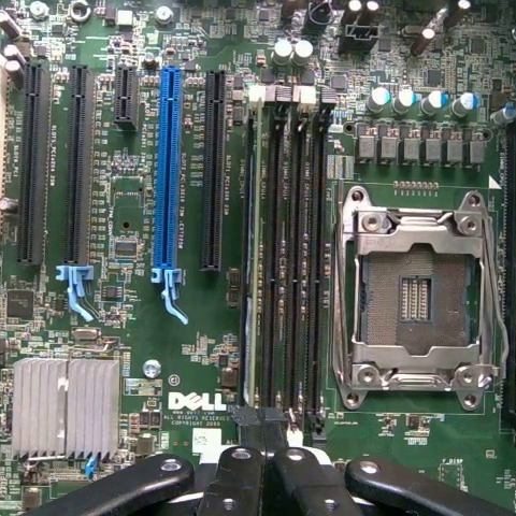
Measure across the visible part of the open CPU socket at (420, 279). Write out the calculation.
Physical span ≈ 8.4 cm
Edges: (420, 210), (420, 390)
Span in pixels = 390 - 210 = 180 px
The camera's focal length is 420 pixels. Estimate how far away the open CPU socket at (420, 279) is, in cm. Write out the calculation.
Distance = focal length × physical span / span in pixels = 420 × 8.4 / 180 = 19.6 cm
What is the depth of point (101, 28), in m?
0.198
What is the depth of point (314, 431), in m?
0.186
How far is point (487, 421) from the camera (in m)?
0.199
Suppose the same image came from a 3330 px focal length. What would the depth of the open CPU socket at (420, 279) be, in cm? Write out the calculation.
Distance = focal length × physical span / span in pixels = 3330 × 8.4 / 180 = 155.4 cm
